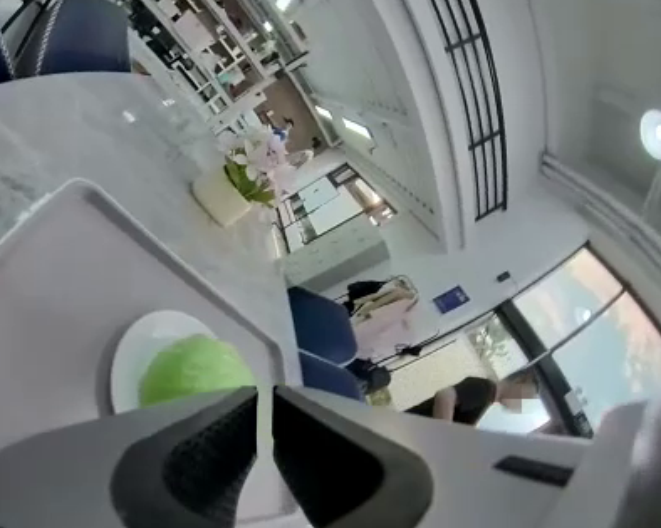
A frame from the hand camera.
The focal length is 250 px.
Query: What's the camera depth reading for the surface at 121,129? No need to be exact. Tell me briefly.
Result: Looks like 26 centimetres.
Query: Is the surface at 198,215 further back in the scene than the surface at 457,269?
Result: no
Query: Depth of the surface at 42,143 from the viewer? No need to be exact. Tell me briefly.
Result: Looks like 13 centimetres.
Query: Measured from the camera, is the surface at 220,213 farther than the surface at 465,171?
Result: no
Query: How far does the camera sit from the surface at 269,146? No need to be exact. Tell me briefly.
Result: About 37 centimetres from the camera.
